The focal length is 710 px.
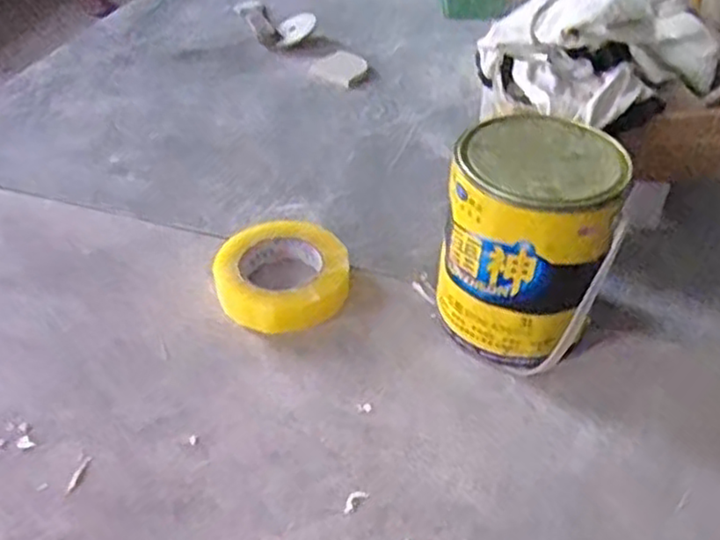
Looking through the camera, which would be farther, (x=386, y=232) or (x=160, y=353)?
(x=386, y=232)

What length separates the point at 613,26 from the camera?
2.119 ft

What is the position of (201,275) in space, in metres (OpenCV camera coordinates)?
(-0.158, 0.006, 0.715)

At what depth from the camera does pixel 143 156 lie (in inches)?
34.13

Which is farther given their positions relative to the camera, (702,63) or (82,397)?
(702,63)

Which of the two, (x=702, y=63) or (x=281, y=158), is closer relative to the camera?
(x=702, y=63)

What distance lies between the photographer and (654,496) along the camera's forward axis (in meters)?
0.520

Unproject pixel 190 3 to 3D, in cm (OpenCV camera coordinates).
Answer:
(-28.5, -45.0, 120.7)

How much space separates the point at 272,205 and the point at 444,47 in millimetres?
477

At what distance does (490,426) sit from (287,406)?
170mm

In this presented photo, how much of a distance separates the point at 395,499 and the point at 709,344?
0.326 m

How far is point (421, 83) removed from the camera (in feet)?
3.239

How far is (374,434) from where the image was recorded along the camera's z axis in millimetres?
570

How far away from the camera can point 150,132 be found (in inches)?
35.35

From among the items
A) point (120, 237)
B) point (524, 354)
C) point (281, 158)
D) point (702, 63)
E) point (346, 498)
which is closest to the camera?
point (346, 498)

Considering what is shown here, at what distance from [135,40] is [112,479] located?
2.459 feet

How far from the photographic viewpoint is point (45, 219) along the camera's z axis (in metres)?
0.782

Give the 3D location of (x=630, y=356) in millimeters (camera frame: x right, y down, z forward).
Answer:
(243, 78, 624)

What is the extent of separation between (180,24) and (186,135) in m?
0.337

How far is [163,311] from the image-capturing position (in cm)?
68.0

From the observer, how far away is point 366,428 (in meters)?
0.575

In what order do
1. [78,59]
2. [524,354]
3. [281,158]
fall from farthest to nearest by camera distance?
[78,59] > [281,158] > [524,354]

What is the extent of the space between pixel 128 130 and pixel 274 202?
0.798 ft
